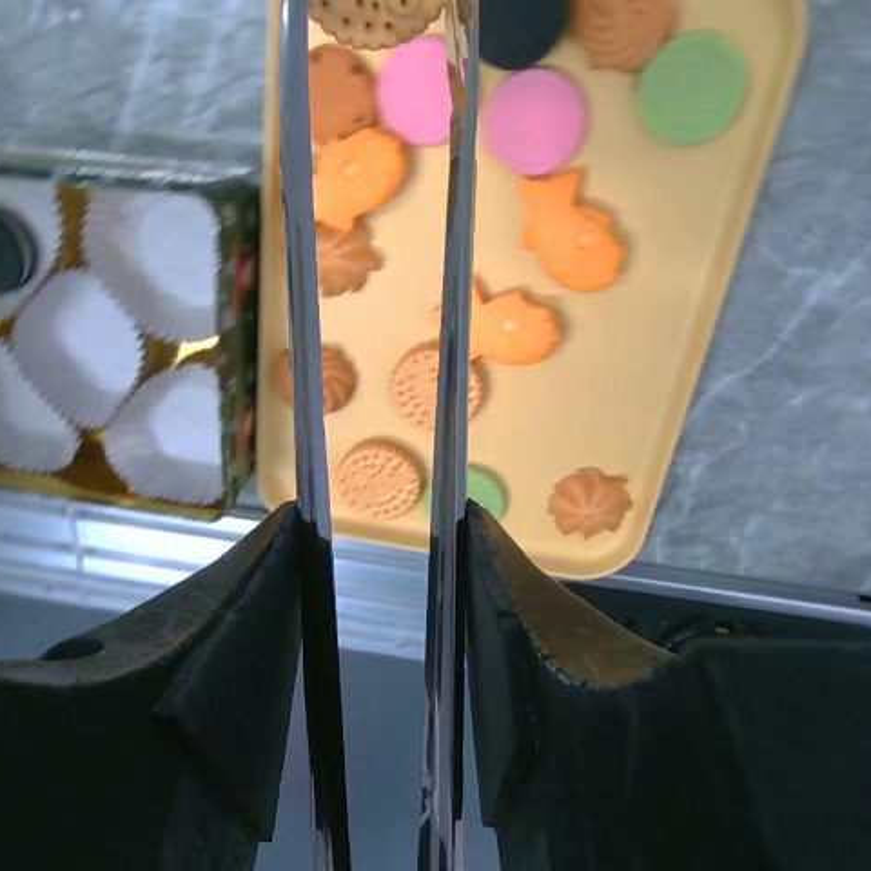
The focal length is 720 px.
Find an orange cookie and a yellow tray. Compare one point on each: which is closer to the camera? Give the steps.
Orange cookie: pixel (362, 171), depth ~ 32.2 cm
Yellow tray: pixel (603, 403), depth ~ 37.2 cm
Comparison: 32.2 < 37.2
Answer: orange cookie
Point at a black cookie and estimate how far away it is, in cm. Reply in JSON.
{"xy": [523, 31], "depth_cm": 29.4}
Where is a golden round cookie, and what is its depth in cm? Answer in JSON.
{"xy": [414, 376], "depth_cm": 37.0}
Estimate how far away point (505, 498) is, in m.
0.403
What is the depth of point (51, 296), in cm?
36.3
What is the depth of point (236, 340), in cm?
34.8
